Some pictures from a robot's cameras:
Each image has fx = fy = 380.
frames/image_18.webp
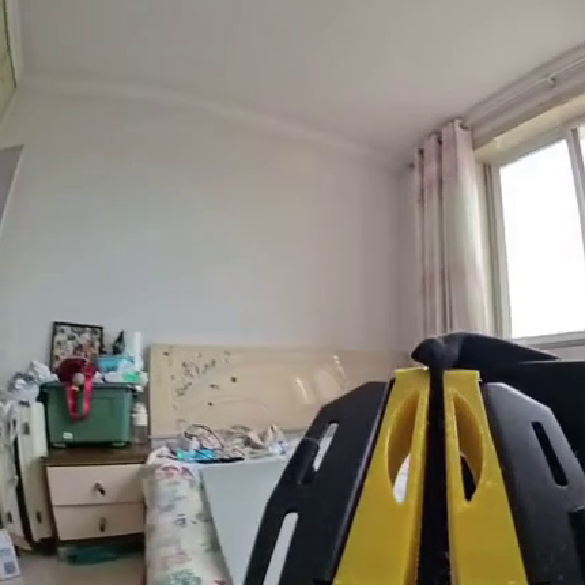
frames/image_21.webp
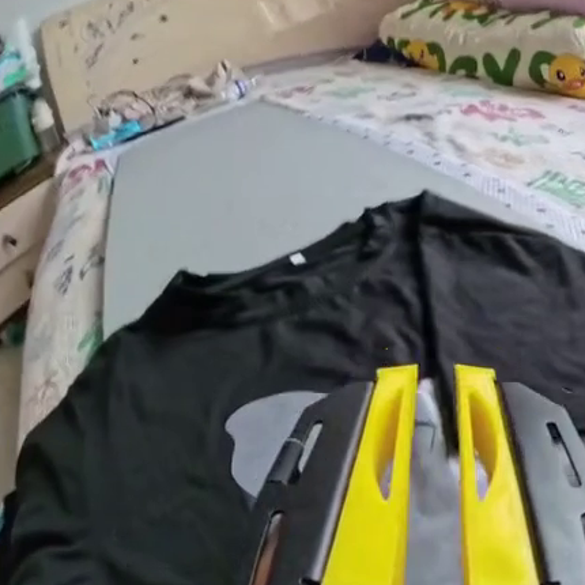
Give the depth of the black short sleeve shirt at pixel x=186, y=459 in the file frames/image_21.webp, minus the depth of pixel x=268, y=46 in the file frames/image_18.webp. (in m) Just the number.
-3.30

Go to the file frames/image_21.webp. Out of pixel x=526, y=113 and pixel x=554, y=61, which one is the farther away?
pixel x=554, y=61

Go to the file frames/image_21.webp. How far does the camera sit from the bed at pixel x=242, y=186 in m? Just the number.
0.96

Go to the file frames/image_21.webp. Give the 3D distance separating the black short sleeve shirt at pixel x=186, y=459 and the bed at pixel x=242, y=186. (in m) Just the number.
0.71

